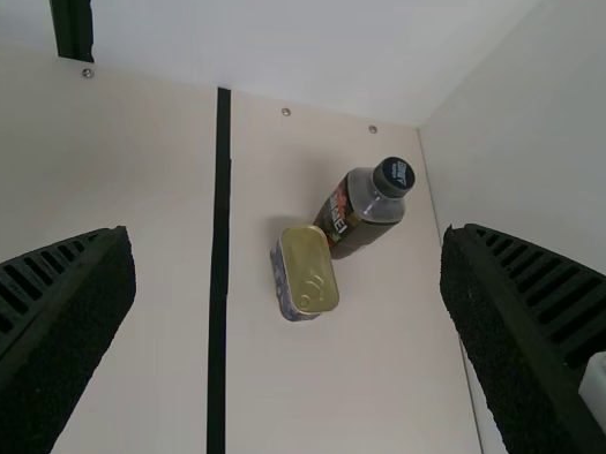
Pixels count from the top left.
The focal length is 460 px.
In this photo, of the point at (241,334) and the point at (495,271), the one closer to the camera is the point at (495,271).
Of the bottle at (354,204) and the point at (110,260), the more distant from the viewpoint is the bottle at (354,204).
From the tin at (309,274) to the bottle at (354,204) it is 93 mm.
Seen from the camera, the tin at (309,274) lies at a depth of 496 mm.
The depth of the point at (278,353) is 495 mm.
The image puts the point at (128,110) at a depth of 557 mm.
Seen from the camera, the point at (77,259) lies at a depth of 98 mm.
